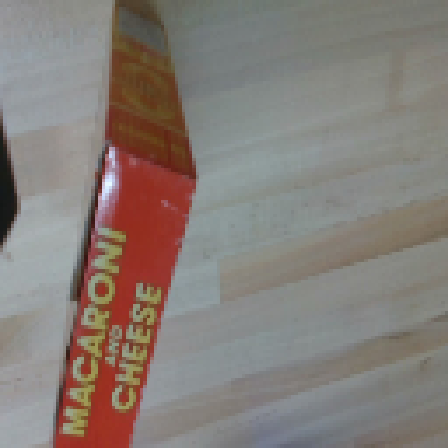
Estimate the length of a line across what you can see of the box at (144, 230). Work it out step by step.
Actual size ≈ 3.4 cm
Edges: (89, 222), (183, 236)
Size in pixels = √((183 − 89)² + (236 − 222)²) = 95 px
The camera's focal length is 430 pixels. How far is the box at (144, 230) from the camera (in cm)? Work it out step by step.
Depth = focal length × actual size ÷ size in pixels = 430 × 3.4 ÷ 95 = 15.4 cm
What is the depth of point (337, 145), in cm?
36.4
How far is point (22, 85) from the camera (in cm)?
28.9
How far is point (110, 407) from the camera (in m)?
0.186
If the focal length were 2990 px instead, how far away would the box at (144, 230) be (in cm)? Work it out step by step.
Depth = focal length × actual size ÷ size in pixels = 2990 × 3.4 ÷ 95 = 107.0 cm
